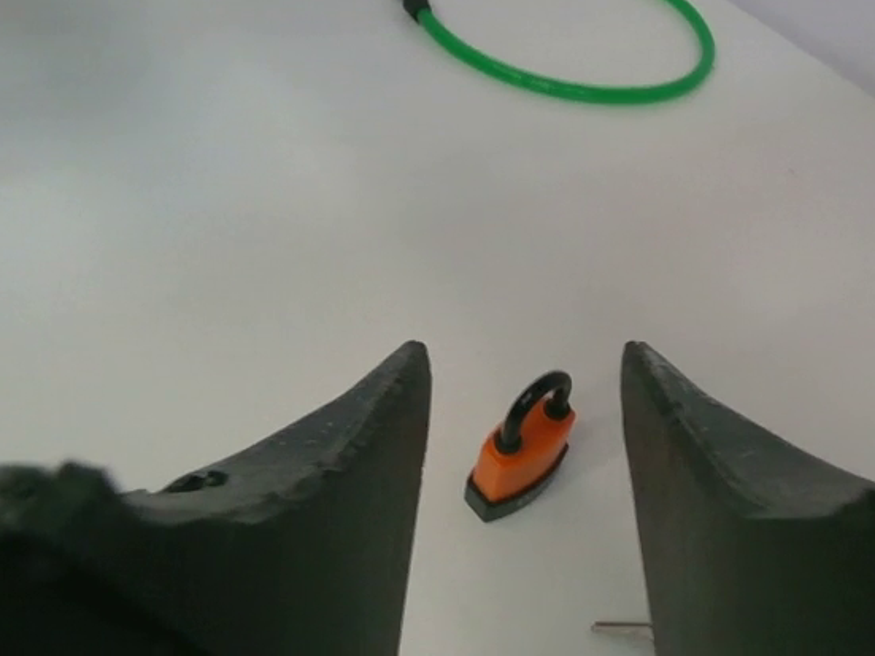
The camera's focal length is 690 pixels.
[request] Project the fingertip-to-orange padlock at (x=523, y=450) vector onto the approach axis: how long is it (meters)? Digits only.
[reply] 0.032
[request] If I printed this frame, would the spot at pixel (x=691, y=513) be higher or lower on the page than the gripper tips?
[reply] lower
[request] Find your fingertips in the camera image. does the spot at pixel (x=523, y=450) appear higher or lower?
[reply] lower
